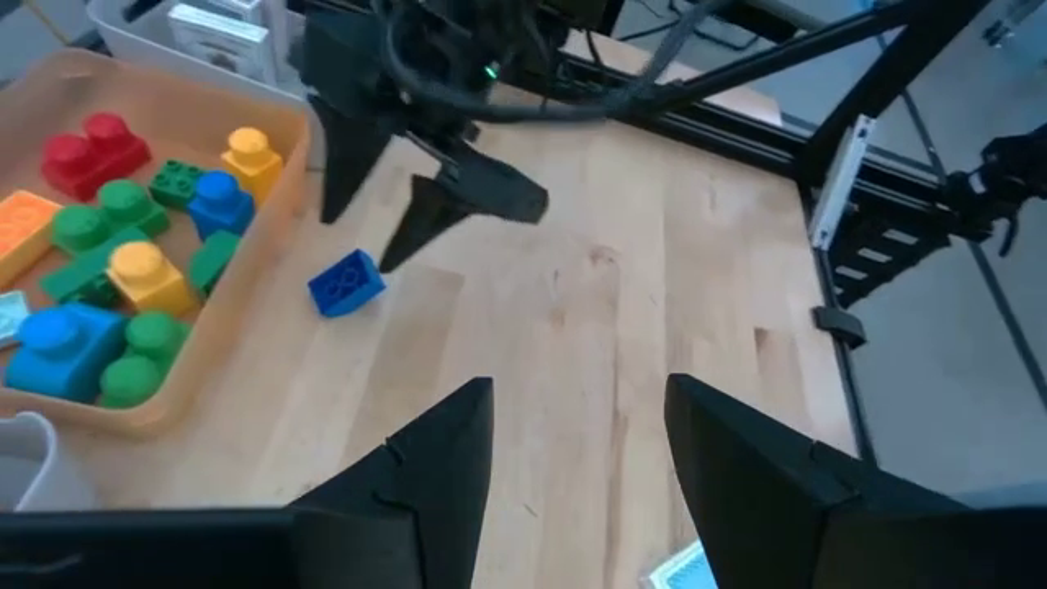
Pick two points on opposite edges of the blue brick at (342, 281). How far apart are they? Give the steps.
Actual size ≈ 3.6 cm
Endpoints: (332, 267), (359, 306)
Size in the image = √((359 - 332)² + (306 - 267)²) = 47 px
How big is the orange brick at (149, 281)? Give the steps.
Actual size ≈ 5.3 cm
Endpoints: (120, 248), (178, 314)
Size in the image = √((178 - 120)² + (314 - 248)²) = 88 px
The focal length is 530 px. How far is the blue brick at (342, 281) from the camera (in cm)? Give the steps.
Depth = focal length × actual size / size in the image = 530 × 3.6 / 47 = 40.6 cm
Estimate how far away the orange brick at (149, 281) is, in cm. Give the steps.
Depth = focal length × actual size / size in the image = 530 × 5.3 / 88 = 31.9 cm
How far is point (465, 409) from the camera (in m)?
0.087
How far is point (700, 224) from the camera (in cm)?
56.9
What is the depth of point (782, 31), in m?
0.811
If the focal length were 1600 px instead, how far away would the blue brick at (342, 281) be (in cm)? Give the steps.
Depth = focal length × actual size / size in the image = 1600 × 3.6 / 47 = 122.6 cm
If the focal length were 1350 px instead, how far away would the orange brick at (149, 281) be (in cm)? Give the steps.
Depth = focal length × actual size / size in the image = 1350 × 5.3 / 88 = 81.3 cm
